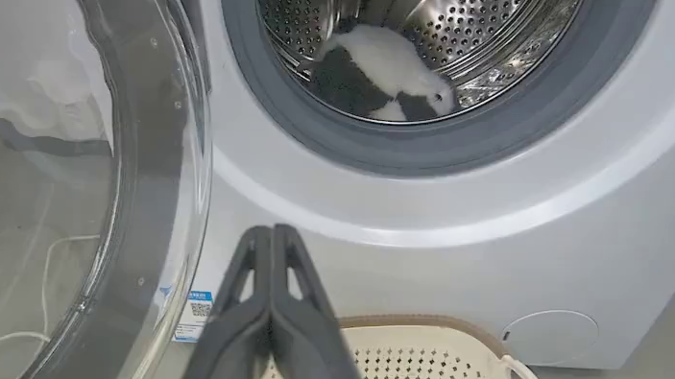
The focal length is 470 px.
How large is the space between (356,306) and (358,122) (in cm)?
22.4

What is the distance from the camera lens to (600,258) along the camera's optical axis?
1.711 ft

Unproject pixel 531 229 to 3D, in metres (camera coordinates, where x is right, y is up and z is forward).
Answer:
(0.194, -0.042, 0.501)

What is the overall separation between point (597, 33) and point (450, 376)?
1.298ft

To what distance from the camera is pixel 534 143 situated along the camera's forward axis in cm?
46.8

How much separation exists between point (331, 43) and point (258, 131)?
9.07 inches

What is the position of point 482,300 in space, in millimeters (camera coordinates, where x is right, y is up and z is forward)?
(166, -131, 565)

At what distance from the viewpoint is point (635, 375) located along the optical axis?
0.670m

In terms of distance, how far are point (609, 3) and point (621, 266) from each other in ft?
0.905

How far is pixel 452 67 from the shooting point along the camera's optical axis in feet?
2.301

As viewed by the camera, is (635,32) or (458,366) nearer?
(635,32)

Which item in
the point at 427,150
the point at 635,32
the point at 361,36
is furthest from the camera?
the point at 361,36

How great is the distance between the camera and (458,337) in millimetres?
543

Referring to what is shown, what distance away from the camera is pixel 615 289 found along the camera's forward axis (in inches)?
21.61

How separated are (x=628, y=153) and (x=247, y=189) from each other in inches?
14.33

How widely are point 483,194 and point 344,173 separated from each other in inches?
5.61

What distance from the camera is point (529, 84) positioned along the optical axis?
467 millimetres

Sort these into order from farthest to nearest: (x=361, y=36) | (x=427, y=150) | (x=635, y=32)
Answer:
(x=361, y=36)
(x=427, y=150)
(x=635, y=32)

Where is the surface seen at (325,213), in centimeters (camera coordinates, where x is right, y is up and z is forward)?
(-1.5, -2.7, 51.6)

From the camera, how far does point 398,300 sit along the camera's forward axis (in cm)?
56.9

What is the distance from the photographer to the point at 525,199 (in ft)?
1.633
